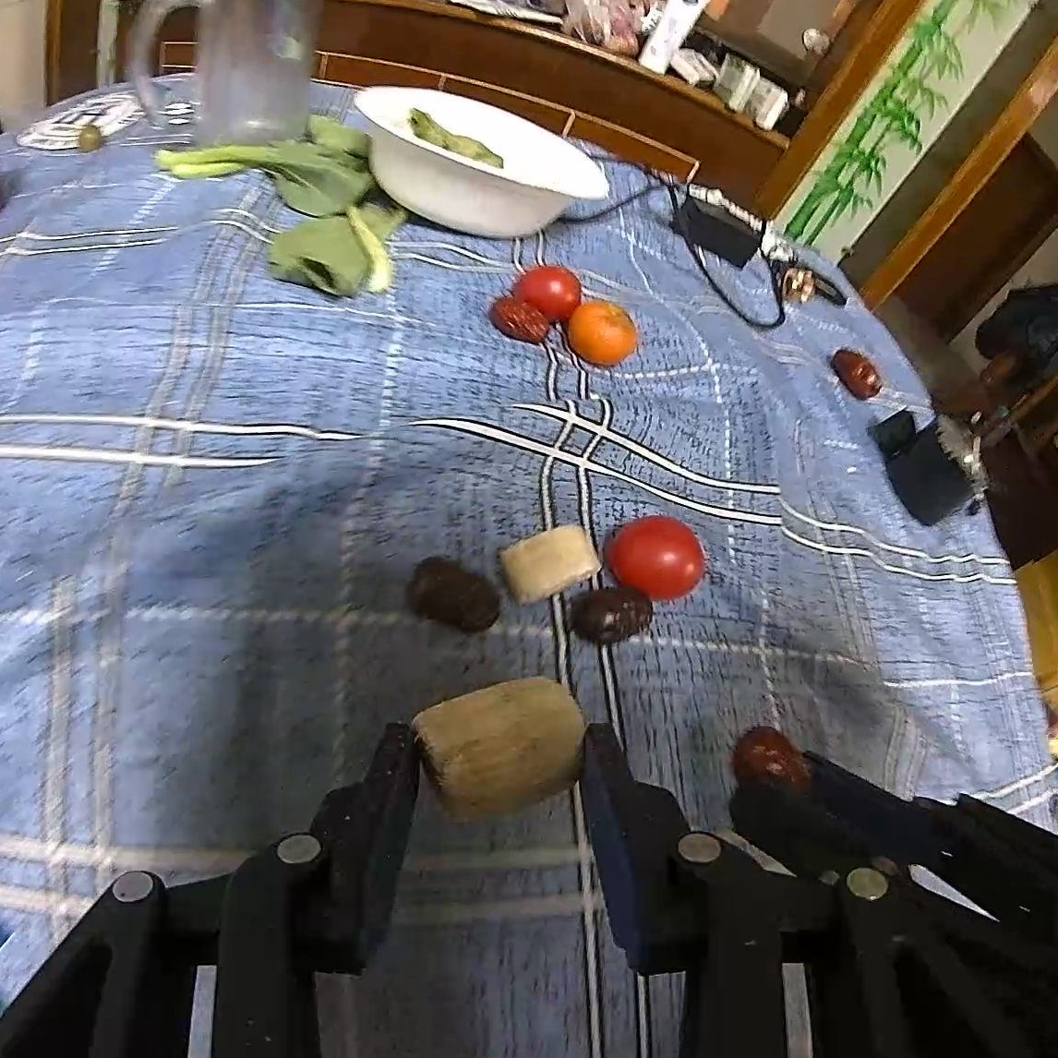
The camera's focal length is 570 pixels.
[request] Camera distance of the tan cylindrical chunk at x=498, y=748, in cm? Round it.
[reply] 11 cm.
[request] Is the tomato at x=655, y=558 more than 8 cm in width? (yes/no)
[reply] No.
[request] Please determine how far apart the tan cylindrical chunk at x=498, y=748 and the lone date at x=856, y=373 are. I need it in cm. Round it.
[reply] 39 cm.
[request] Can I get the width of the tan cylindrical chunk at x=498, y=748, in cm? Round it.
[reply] 3 cm.
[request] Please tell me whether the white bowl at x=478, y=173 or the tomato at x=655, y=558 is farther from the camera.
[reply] The white bowl.
